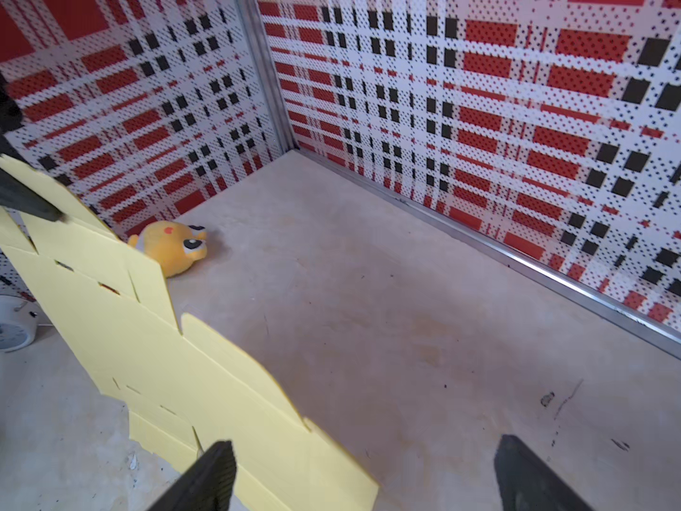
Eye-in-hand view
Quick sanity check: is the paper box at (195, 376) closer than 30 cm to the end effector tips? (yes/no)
Yes
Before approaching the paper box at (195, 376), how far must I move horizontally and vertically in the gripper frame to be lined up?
Left: 10.8 cm, then down: 6.2 cm
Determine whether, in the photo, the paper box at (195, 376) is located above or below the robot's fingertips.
Above
